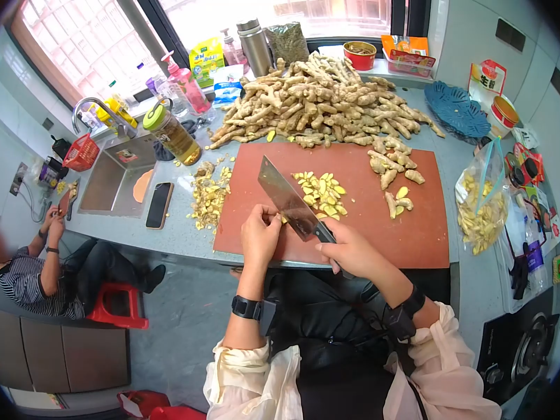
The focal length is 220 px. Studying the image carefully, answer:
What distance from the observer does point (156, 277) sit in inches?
52.61

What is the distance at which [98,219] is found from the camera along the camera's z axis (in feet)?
2.105

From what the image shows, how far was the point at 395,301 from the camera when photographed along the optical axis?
0.292m

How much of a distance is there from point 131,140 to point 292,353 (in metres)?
1.072

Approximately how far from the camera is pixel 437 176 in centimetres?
41.8

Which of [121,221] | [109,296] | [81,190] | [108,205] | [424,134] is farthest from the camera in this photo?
[109,296]

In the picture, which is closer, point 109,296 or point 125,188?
point 125,188

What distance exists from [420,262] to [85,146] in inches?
57.07

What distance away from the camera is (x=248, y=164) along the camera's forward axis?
1.791 feet

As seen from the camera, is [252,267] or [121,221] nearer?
[252,267]

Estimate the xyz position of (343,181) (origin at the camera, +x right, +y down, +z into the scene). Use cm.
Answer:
(14.5, -6.5, 47.3)

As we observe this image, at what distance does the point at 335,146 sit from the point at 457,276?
44.3 cm

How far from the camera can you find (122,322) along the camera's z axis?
1.085 meters

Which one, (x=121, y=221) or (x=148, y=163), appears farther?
(x=148, y=163)

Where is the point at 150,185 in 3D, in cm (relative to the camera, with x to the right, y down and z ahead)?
(-42.9, -8.0, 61.7)

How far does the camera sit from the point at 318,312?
0.480 meters

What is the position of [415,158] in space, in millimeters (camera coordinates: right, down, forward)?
(335, -124, 443)

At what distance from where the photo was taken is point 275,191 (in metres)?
0.446

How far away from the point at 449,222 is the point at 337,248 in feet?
1.059

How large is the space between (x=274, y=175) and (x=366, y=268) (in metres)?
0.248

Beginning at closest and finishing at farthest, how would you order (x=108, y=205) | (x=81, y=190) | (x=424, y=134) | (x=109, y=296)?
1. (x=424, y=134)
2. (x=81, y=190)
3. (x=108, y=205)
4. (x=109, y=296)

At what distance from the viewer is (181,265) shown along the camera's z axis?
1362mm

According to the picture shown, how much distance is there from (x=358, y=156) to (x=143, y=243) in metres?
0.647
